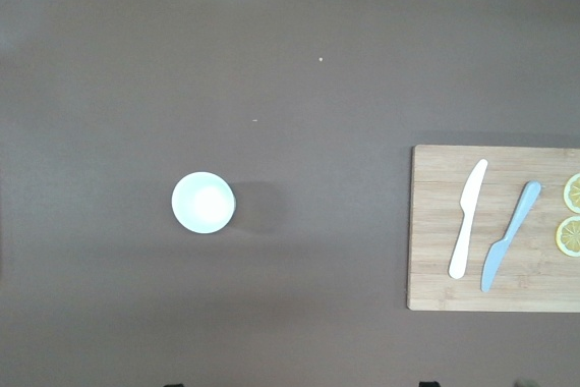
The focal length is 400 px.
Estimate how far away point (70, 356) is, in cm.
58.9
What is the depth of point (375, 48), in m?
0.555
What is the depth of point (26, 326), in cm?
58.4
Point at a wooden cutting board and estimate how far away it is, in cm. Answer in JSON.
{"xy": [536, 279], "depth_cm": 57.4}
